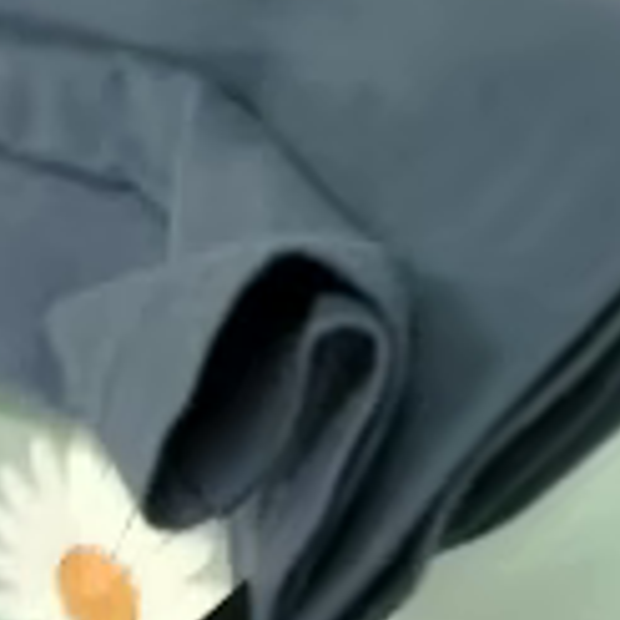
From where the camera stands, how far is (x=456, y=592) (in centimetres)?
35.2

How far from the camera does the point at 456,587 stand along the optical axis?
0.35 meters

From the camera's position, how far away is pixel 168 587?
0.41 meters

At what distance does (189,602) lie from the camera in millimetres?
403

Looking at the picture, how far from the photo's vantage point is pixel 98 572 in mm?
422

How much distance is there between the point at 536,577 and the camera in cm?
33.8

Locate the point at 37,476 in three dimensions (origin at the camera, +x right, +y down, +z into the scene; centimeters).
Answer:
(-10.1, 6.2, 42.3)

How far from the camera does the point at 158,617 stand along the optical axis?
412 mm

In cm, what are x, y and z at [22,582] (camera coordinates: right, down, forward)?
(-11.2, 10.6, 44.2)

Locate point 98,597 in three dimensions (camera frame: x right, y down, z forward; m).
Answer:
(-0.079, 0.108, 0.424)

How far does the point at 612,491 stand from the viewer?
32.0cm

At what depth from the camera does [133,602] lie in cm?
41.6
